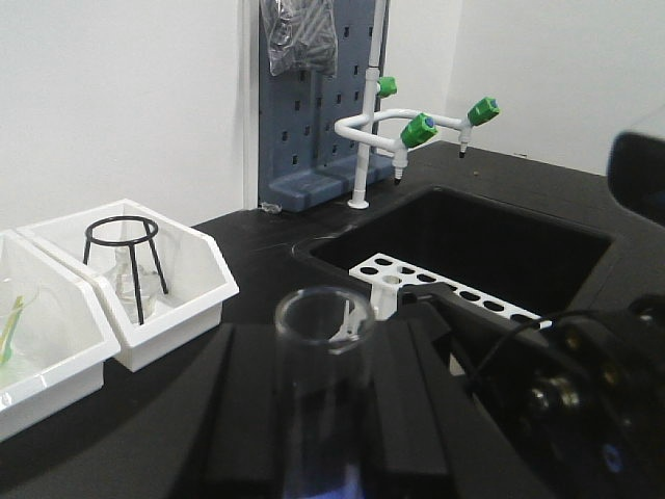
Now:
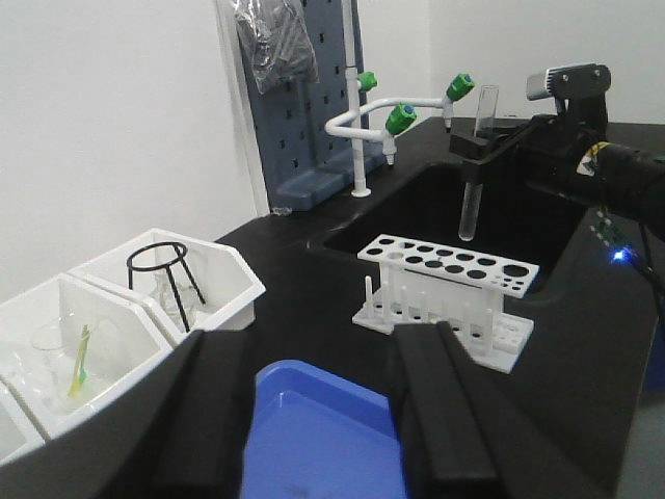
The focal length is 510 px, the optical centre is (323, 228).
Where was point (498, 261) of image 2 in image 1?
[506, 307]
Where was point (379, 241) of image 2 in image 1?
[375, 260]
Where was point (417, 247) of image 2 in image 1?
[417, 275]
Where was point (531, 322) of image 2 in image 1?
hidden
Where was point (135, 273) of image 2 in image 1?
[93, 246]
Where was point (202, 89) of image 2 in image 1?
[209, 58]
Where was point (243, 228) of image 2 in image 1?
[226, 218]
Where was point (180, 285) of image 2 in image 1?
[142, 268]
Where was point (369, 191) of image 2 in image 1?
[366, 204]
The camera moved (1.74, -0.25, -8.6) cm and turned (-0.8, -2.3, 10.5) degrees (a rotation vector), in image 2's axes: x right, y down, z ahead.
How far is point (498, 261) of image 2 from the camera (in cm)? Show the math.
Same point in image 1: (506, 307)
Lens distortion: small
With the camera's turn undone = (506, 307) rotated by (0.8, 2.3, -10.5) degrees = (540, 264)
Parallax in x = 540 − 498 = 42 px
Pixels from centre = 540 − 323 = 217 px
Depth = (focal length × move right − pixels from centre × move ahead) / parallax = (510 × 1.74 − 217 × (-8.6)) / 42 = (887.4 − (-1866.2)) / 42 = 2753.6 / 42 = 65.6 cm
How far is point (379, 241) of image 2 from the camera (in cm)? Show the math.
Same point in image 1: (375, 260)
Lens distortion: small
With the camera's turn undone = (375, 260) rotated by (0.8, 2.3, -10.5) degrees = (400, 241)
Parallax in x = 400 − 379 = 21 px
Pixels from centre = 400 − 323 = 77 px
Depth = (focal length × move right − pixels from centre × move ahead) / parallax = (510 × 1.74 − 77 × (-8.6)) / 21 = (887.4 − (-662.2)) / 21 = 1549.6 / 21 = 73.8 cm
